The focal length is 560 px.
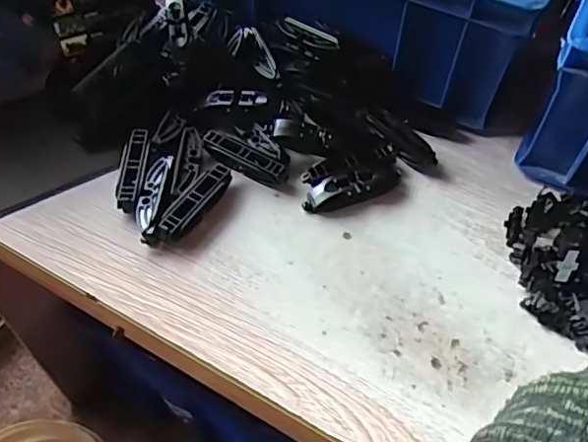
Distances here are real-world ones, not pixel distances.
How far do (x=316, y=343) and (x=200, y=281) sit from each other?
0.09 m

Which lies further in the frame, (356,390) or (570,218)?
(570,218)

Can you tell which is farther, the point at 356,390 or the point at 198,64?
the point at 198,64

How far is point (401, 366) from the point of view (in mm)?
369

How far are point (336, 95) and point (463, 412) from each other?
275 mm

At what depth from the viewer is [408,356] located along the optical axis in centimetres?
37.3

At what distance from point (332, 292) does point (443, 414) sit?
0.11 metres

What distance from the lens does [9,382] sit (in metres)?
1.09

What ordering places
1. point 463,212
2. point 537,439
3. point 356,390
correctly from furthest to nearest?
1. point 463,212
2. point 356,390
3. point 537,439

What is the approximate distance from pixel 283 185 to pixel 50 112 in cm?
23.3

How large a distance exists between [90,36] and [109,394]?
705mm

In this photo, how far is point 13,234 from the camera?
42.2 cm

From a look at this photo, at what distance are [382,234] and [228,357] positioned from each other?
151mm

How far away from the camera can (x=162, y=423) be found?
1004 millimetres

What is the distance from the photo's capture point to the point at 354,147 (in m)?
0.46

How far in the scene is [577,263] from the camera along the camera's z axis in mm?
395

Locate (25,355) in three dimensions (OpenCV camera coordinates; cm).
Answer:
(-54.5, 27.2, 111.7)

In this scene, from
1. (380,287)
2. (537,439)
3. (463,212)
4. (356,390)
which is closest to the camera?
(537,439)

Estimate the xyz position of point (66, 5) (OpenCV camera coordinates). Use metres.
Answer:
(-0.200, -0.189, 0.485)

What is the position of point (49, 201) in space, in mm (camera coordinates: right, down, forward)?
(-195, -15, 441)

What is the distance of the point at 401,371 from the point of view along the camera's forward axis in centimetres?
36.7

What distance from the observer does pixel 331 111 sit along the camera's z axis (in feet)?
1.59
